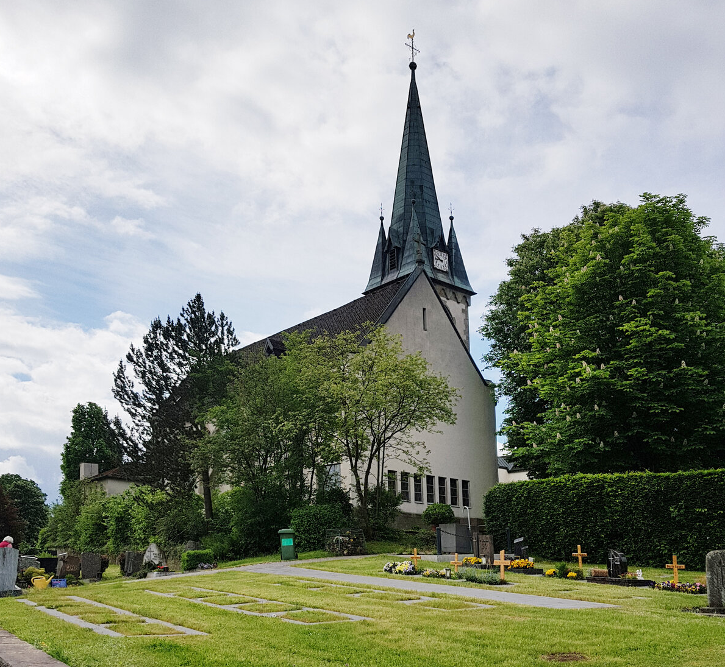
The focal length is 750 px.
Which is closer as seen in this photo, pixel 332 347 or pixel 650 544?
pixel 650 544

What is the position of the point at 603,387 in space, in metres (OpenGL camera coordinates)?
(8.83, -1.98, -27.32)

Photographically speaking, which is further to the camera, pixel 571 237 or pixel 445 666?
pixel 571 237

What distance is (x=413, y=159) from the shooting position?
208ft

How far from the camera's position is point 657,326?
91.2 ft

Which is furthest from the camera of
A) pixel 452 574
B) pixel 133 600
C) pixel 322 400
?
pixel 322 400

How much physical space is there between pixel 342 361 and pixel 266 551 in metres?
8.64

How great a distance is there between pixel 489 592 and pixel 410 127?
54.5 meters

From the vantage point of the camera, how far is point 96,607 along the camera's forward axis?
40.5ft

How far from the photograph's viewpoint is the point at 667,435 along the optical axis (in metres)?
27.4

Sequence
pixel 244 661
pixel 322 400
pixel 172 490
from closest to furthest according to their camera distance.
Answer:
pixel 244 661 → pixel 322 400 → pixel 172 490

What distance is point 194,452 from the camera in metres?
33.6

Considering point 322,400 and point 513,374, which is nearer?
point 322,400

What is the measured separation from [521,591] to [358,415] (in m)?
15.9

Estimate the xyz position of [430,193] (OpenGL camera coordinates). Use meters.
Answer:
(5.82, 12.06, -64.23)

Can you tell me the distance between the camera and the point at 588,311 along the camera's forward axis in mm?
29940

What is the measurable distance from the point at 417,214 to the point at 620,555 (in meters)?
47.7

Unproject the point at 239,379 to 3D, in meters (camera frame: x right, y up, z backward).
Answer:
(-5.57, -2.11, -33.97)

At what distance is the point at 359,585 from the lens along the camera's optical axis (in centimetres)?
1654

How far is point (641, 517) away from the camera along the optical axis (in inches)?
881

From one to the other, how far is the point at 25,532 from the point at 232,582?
65890 mm

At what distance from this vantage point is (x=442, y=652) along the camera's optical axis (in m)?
8.15

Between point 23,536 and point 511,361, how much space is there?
49408 mm
